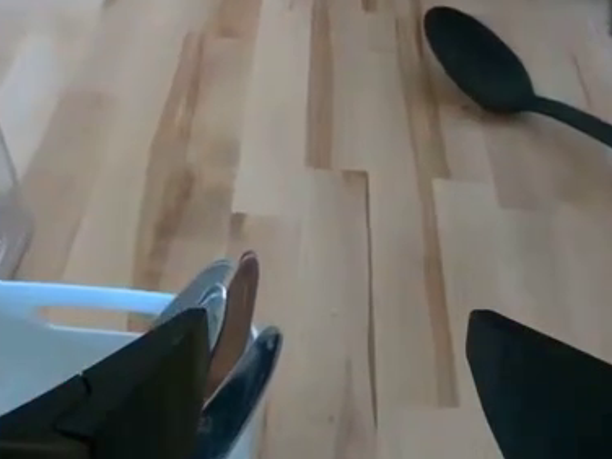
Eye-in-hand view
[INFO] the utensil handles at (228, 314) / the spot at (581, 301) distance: 8.9 inches.
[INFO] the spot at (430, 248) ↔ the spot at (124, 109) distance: 9.0 inches.
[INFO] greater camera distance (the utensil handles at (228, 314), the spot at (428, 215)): The spot at (428, 215).
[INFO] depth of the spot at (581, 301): 12.5 inches.
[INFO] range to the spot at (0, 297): 8.2 inches.
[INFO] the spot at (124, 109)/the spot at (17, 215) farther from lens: The spot at (124, 109).
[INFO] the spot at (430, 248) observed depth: 12.9 inches.
